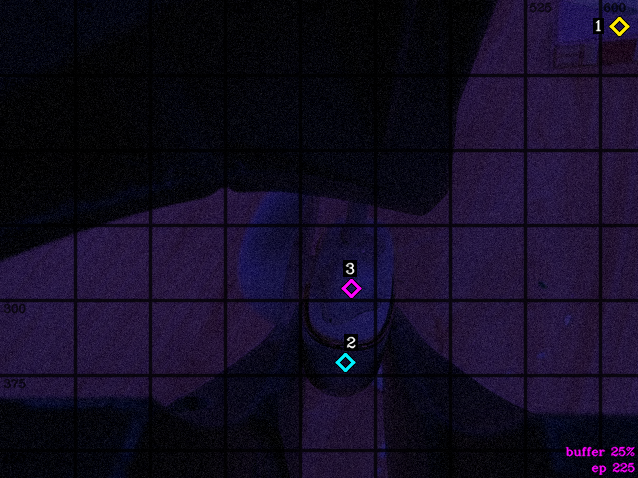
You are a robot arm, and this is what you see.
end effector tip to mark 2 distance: 1.6in
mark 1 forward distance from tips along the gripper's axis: 10.7in
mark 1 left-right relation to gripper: right
